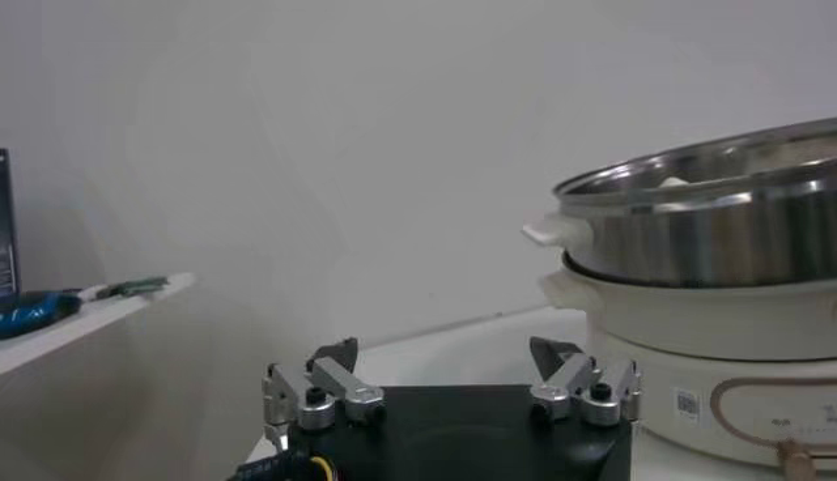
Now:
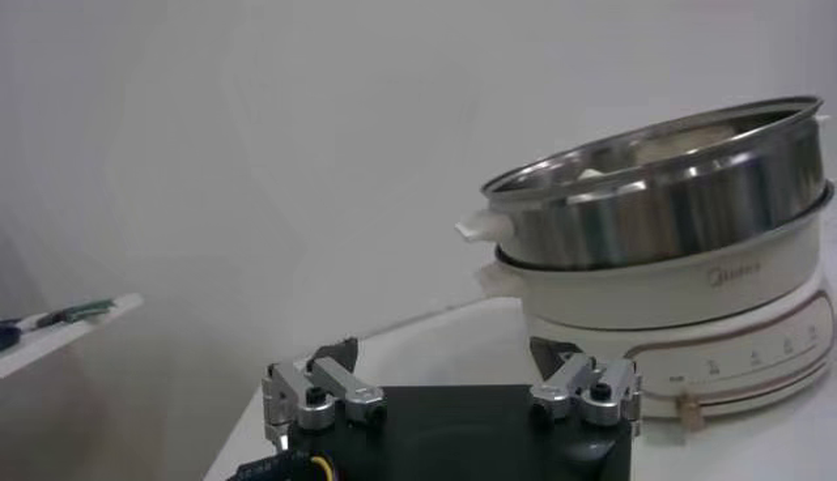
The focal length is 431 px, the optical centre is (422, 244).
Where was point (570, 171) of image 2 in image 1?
[654, 178]
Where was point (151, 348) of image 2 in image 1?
[197, 328]
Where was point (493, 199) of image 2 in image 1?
[565, 202]
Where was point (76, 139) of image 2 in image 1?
[144, 118]
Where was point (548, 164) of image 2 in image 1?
[629, 168]
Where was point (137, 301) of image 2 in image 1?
[190, 280]
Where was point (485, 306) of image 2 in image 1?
[537, 316]
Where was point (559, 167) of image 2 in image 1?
[641, 173]
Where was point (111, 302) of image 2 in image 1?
[166, 280]
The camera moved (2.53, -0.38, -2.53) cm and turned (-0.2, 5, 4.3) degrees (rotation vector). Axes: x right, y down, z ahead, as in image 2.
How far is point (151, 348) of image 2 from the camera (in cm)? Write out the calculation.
In image 1: (197, 328)
Lens distortion: small
With the camera's turn undone = (197, 328) rotated by (0.2, -5, -4.3) degrees = (154, 350)
Shift in x = 154 - 151 = 3 px, too small to triangulate
Estimated depth ≈ 75.1 cm
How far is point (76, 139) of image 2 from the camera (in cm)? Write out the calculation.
In image 1: (144, 118)
Lens distortion: small
With the camera's turn undone = (144, 118) rotated by (0.2, -5, -4.3) degrees = (78, 132)
Shift in y = 132 - 139 = -7 px, too small to triangulate
Estimated depth ≈ 67.2 cm
